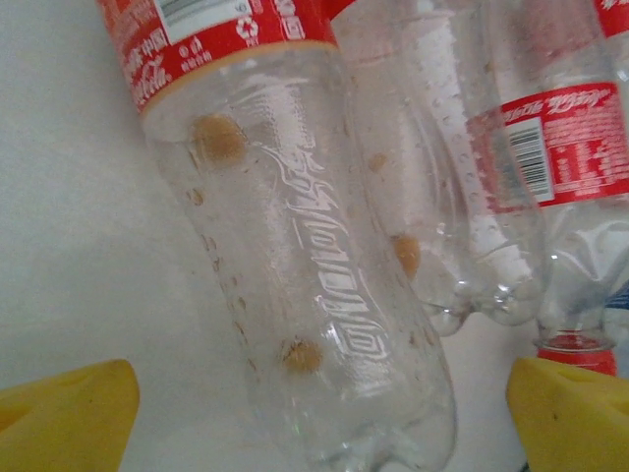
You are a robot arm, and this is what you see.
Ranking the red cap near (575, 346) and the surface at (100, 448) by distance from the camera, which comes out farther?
the red cap near (575, 346)
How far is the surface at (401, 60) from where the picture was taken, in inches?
about 5.1 in
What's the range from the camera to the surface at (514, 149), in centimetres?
about 15.6 cm
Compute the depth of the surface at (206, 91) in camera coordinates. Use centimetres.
about 9.0 cm
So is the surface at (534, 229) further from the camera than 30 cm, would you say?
no
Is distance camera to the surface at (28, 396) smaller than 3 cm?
no
